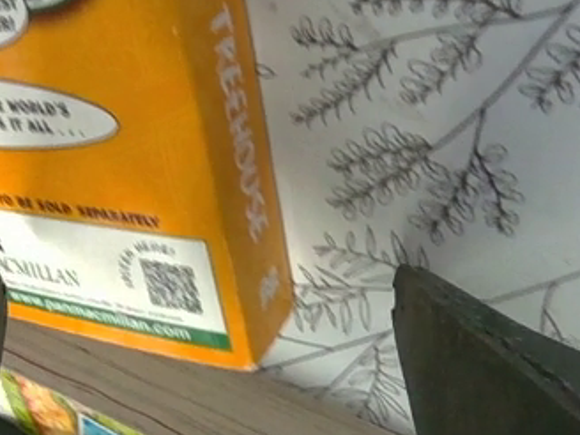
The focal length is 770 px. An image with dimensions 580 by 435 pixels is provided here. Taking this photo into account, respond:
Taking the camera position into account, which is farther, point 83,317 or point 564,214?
point 83,317

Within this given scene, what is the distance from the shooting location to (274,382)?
0.631ft

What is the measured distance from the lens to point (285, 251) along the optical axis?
6.37 inches

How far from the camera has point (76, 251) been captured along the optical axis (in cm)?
15.5

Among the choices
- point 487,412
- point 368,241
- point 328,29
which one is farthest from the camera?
point 368,241

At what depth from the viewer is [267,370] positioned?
191 millimetres

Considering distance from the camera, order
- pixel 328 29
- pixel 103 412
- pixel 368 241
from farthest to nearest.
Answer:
pixel 103 412
pixel 368 241
pixel 328 29

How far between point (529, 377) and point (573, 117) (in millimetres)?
48

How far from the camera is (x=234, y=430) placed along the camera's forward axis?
0.591 ft

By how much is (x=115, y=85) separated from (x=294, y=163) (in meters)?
0.040

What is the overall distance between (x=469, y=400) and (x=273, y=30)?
6.9cm

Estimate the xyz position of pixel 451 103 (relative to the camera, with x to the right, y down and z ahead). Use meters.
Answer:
(0.026, -0.019, 0.130)

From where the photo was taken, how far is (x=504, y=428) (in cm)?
9.9

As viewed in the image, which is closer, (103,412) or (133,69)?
(133,69)

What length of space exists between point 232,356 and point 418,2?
77mm

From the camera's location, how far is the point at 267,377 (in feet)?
0.632

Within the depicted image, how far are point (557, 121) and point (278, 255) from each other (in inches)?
2.36

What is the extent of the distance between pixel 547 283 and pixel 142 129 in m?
0.077

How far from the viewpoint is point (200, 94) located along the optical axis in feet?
0.403

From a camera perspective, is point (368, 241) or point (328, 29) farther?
point (368, 241)

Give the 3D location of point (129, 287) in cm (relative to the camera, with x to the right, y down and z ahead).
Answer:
(-3.3, 1.4, 15.5)

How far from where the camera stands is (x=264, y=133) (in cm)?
14.6

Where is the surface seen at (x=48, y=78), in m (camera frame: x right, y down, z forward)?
(-0.043, -0.025, 0.131)
